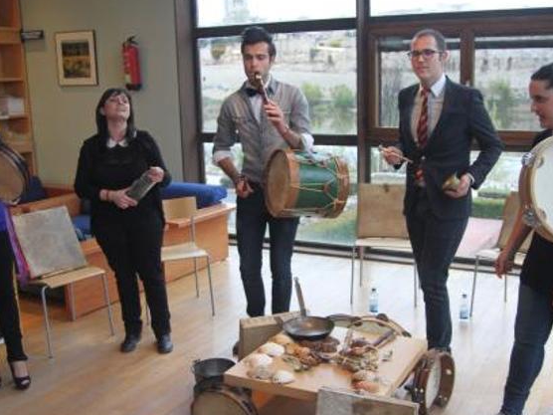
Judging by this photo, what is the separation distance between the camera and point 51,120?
712 centimetres

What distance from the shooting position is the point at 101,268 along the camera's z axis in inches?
186

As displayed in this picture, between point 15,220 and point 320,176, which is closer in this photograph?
point 320,176

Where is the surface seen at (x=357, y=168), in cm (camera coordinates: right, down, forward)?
(66, -32, 573)

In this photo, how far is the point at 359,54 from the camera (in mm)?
5521

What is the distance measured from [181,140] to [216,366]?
347 centimetres

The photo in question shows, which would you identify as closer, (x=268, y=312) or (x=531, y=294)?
(x=531, y=294)

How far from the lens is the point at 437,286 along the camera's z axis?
3.25 metres

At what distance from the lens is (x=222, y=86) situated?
634 centimetres

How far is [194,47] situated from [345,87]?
1.51 m

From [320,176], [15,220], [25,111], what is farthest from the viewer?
[25,111]

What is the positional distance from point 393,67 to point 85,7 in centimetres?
302

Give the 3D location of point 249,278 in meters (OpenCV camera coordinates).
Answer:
(-0.14, 0.37, 3.68)

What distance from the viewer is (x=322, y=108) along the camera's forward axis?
5.89 metres

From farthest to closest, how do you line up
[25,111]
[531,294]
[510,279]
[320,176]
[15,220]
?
[25,111]
[510,279]
[15,220]
[320,176]
[531,294]

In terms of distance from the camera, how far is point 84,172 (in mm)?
3705

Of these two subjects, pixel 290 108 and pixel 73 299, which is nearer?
pixel 290 108

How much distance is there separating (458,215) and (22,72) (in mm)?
5374

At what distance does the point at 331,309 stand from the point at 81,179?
1804 mm

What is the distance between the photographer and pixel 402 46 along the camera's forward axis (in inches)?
211

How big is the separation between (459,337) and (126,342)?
188cm

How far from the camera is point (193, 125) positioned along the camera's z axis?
6421 millimetres

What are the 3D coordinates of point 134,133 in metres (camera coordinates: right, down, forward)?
(-0.74, -0.38, 3.70)
